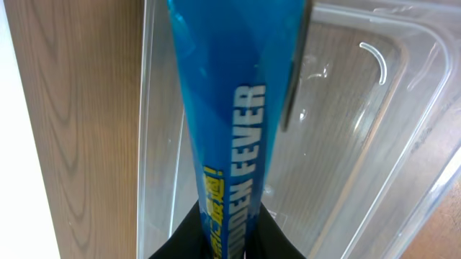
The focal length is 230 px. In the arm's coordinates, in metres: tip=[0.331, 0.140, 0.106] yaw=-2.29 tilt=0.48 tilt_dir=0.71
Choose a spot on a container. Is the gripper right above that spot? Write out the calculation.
Container: pixel (365, 162)
Going straight down, the gripper lands at: (294, 125)
Offset right in the picture ≈ 0.055 m
Offset up in the picture ≈ -0.021 m
Picture right, in the arm's axes = (cos(yaw), sin(yaw)) = (cos(-2.29), sin(-2.29)) = (-0.659, -0.752)
Picture up, in the arm's axes = (-sin(yaw), cos(yaw)) = (0.752, -0.659)
Move = offset right * picture right + offset up * picture up = 0.055 * (-0.659, -0.752) + (-0.021) * (0.752, -0.659) = (-0.052, -0.028) m
Goal = tip + move = (0.331, 0.140) + (-0.052, -0.028) = (0.279, 0.112) m
Distance to move = sqrt((-0.052)^2 + (-0.028)^2) = 0.059 m
Lined up (within 0.02 m)? 0.059 >= 0.02, so no
